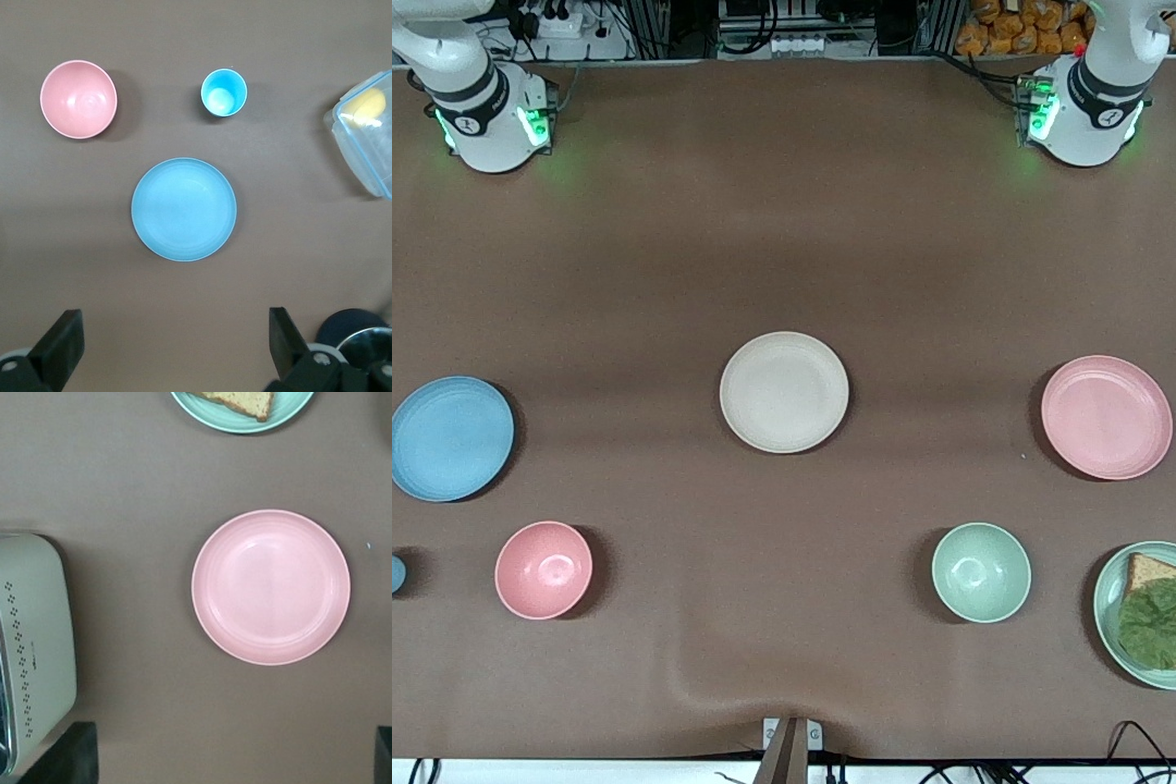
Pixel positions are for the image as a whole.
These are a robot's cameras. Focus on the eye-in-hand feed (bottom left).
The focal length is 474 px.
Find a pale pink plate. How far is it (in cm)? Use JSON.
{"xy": [272, 587], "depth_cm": 61.5}
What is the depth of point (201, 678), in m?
0.638
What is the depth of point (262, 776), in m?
0.657
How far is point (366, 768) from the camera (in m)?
0.653
